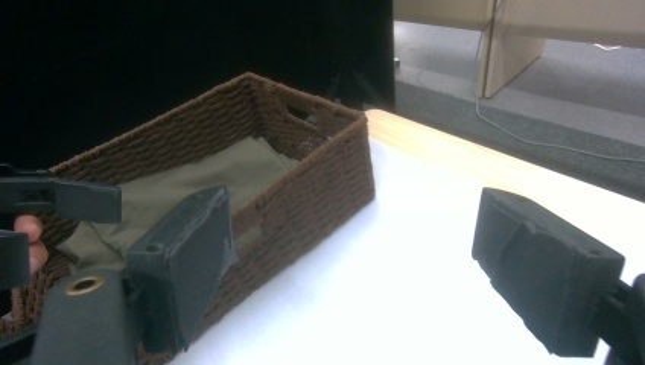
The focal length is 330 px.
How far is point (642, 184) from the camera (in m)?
1.148
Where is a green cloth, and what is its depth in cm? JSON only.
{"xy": [247, 166], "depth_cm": 47.1}
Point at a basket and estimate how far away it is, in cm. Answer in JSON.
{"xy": [251, 107], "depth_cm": 54.3}
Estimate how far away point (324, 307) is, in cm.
33.3
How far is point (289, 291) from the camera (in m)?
0.354
